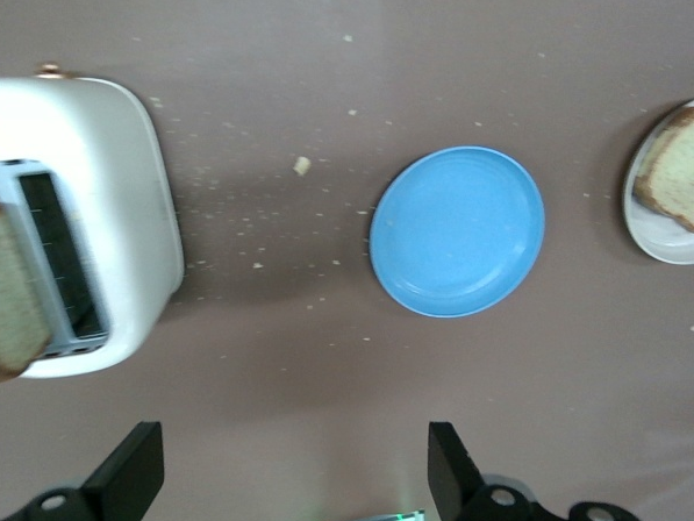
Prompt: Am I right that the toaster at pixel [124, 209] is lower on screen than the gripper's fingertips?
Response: no

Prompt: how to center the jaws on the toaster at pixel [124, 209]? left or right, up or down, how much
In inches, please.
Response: left: 5.6 and up: 3.4

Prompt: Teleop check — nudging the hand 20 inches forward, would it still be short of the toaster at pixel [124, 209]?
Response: no

